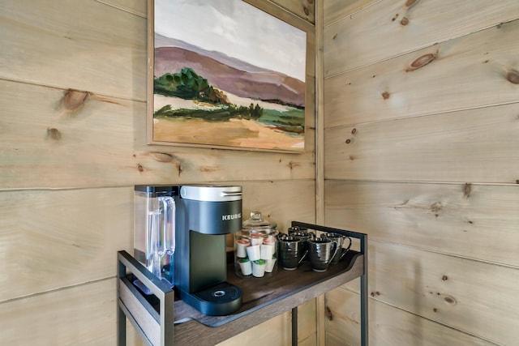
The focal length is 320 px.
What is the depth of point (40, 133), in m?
0.760
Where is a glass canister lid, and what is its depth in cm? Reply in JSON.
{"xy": [258, 224], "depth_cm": 100.6}
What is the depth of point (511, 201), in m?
0.902
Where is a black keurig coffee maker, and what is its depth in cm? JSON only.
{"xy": [207, 246], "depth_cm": 77.4}
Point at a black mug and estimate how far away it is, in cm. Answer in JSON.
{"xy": [290, 252], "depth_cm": 94.3}
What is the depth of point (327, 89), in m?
1.384
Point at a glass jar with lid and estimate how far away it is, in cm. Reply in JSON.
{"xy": [255, 247], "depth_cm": 90.4}
